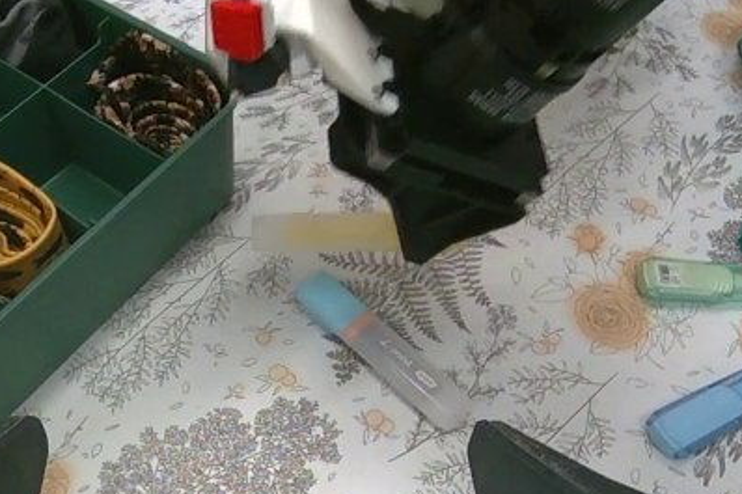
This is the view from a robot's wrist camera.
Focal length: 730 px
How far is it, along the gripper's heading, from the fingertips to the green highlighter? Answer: Ignoring sideways offset, the green highlighter is ahead of the fingertips along the approach axis by 8.5 inches.
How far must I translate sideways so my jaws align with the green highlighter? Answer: With respect to the gripper tips, the lateral displacement of the green highlighter is 9.2 inches right.
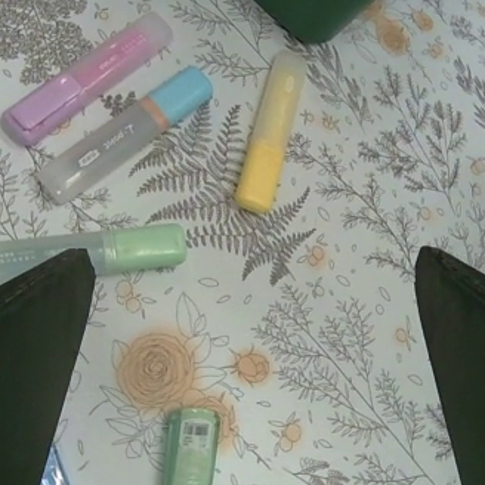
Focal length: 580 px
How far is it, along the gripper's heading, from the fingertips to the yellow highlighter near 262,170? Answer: Ignoring sideways offset, the yellow highlighter near 262,170 is ahead of the fingertips along the approach axis by 6.2 inches.
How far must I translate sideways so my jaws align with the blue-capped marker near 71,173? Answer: With respect to the gripper tips, the lateral displacement of the blue-capped marker near 71,173 is 4.0 inches left.
